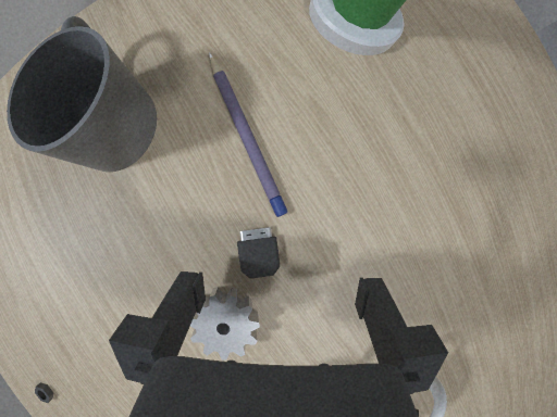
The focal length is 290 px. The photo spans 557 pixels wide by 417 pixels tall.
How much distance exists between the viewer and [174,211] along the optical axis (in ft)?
0.681

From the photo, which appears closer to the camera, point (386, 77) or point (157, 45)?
point (157, 45)

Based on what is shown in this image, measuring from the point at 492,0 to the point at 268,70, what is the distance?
0.372 meters

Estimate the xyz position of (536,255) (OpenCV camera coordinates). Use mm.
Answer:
(322, 59, 251)

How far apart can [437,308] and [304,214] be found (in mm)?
161

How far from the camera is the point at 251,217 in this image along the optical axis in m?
0.214

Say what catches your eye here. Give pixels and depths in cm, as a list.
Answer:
- gear (229, 315): 18.8 cm
- pen (248, 140): 20.4 cm
- nut (45, 394): 17.8 cm
- mug (67, 96): 16.6 cm
- plug (258, 253): 20.5 cm

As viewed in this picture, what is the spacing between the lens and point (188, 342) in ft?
0.679

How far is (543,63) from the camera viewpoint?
262 millimetres

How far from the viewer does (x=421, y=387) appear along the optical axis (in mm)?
107

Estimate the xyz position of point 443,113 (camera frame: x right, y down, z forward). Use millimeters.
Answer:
(159, -92, 234)

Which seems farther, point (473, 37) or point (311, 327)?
point (473, 37)

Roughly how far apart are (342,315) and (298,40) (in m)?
0.237

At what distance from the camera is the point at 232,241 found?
21.2 cm

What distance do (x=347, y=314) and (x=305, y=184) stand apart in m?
0.113

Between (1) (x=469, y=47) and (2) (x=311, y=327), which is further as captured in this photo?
(1) (x=469, y=47)

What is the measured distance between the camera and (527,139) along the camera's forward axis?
250mm

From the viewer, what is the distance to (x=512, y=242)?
0.244 metres
